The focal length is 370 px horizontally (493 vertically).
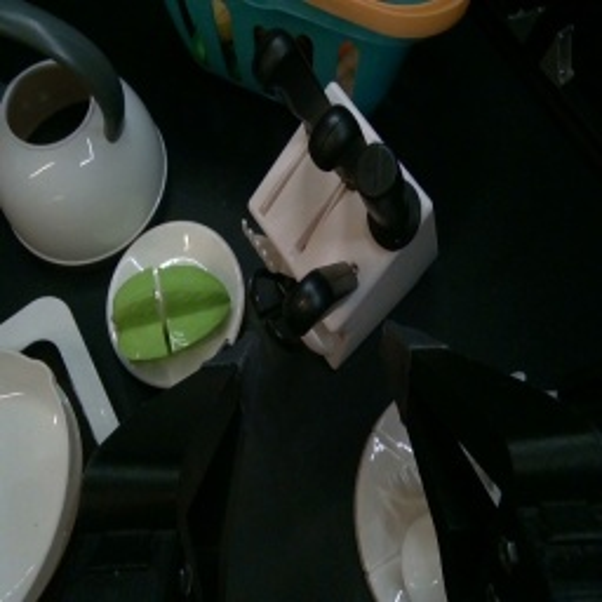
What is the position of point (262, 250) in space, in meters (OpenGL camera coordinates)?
(-0.022, 0.020, -0.200)

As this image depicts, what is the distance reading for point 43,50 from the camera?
0.199 metres

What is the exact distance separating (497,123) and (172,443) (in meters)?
0.372

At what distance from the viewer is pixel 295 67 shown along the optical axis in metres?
0.132

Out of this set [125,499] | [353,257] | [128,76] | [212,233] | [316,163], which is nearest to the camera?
[125,499]

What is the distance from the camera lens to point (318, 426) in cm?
25.6

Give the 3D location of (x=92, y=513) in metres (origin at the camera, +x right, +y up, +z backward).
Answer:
(-0.040, -0.031, -0.070)

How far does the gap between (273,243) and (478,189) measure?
223mm

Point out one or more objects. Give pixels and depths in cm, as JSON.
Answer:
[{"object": "white plate", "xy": [379, 513], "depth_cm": 23.5}, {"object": "white kettle", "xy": [71, 144], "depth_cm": 23.5}, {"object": "white knife block", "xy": [346, 229], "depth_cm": 16.9}]

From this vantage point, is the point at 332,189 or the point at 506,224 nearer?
the point at 332,189

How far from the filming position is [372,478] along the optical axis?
24.1 cm

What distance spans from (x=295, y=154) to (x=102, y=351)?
0.583ft

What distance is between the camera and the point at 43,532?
0.186m

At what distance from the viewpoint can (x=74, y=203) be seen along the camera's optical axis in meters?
0.245

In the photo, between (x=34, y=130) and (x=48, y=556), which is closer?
(x=48, y=556)

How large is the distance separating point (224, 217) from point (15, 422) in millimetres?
169

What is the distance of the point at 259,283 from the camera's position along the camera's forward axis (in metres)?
0.204

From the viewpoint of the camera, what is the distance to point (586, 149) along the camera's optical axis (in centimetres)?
33.5
